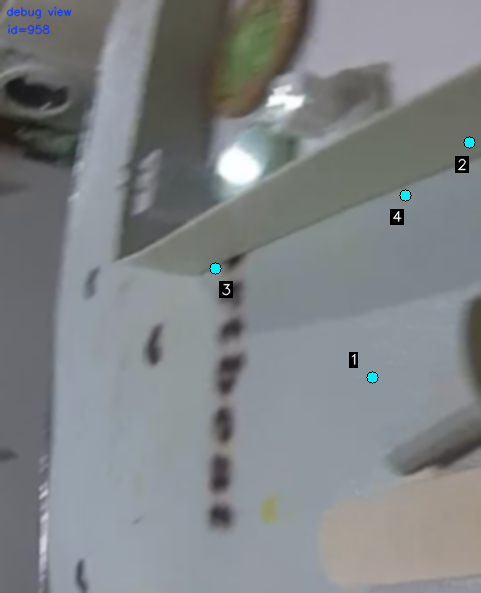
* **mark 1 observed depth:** 256 mm
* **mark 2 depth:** 218 mm
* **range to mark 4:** 261 mm
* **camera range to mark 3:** 387 mm
